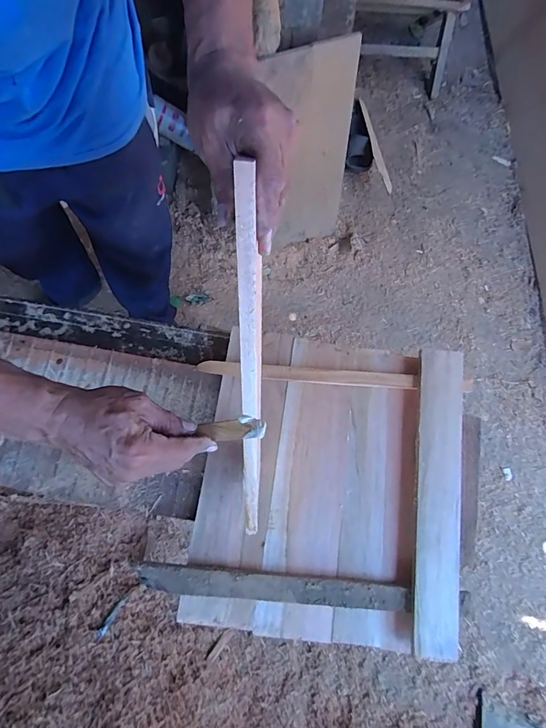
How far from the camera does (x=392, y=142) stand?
1.512 meters

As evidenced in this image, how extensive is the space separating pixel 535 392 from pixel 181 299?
1136 millimetres

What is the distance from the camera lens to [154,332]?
696 mm

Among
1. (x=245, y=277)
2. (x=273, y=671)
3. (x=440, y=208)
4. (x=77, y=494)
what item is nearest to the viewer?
(x=245, y=277)

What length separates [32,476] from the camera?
59.3cm

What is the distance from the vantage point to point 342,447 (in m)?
0.622

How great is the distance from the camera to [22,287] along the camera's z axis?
119.0 centimetres

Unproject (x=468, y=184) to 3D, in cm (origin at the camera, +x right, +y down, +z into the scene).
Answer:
(73.5, -67.5, 146.2)

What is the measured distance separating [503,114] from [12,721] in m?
2.458

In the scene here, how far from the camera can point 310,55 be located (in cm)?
83.5

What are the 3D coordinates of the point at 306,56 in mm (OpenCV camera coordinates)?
(72, -662, 840)

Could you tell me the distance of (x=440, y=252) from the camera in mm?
1355

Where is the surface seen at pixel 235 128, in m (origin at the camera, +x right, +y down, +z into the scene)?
(-0.026, -0.162, 0.269)

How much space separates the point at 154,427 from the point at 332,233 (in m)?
1.143

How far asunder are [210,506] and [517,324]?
1172mm

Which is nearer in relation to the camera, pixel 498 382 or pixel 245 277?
pixel 245 277

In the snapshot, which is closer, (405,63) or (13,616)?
(13,616)

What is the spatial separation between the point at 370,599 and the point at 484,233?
1.322 m

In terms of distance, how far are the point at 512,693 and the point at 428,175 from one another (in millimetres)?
1624

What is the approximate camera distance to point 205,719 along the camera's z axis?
85.7cm

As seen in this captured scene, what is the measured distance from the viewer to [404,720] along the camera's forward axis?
965 millimetres

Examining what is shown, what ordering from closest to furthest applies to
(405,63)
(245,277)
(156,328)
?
(245,277), (156,328), (405,63)

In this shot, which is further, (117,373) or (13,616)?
(13,616)
